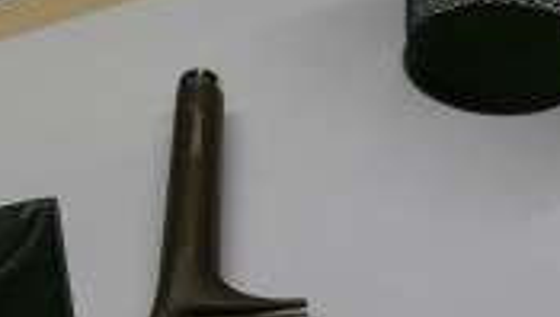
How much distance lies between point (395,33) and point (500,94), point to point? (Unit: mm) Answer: Looks like 77 millimetres.
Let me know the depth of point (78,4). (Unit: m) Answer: Looks like 0.435 metres.
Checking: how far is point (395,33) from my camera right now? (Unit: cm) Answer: Depth: 33.1 centimetres.
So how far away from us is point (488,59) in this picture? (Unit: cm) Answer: It's roughly 26.3 centimetres from the lens.
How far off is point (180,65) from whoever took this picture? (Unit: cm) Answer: Somewhere near 32.9 centimetres.
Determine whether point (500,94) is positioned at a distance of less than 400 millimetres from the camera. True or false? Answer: true
